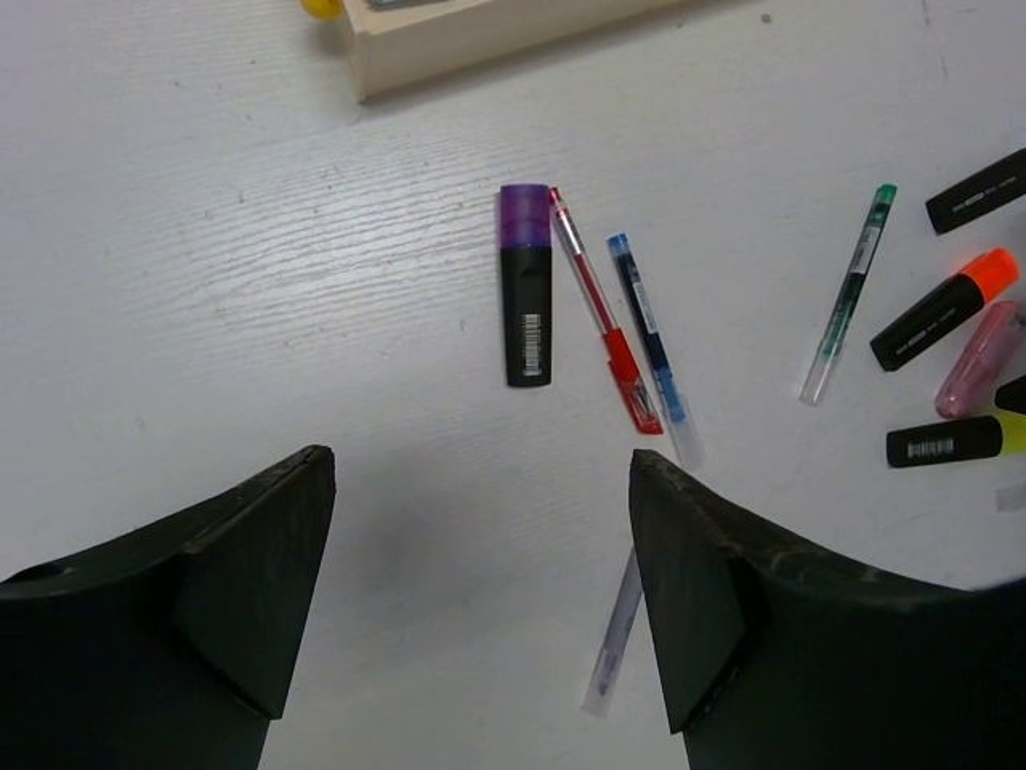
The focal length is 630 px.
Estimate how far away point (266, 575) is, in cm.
10.9
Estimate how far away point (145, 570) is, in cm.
7.6
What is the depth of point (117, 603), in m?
0.068
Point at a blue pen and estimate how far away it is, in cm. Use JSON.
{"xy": [678, 416], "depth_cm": 36.2}
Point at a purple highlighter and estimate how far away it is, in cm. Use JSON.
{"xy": [525, 228], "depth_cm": 32.4}
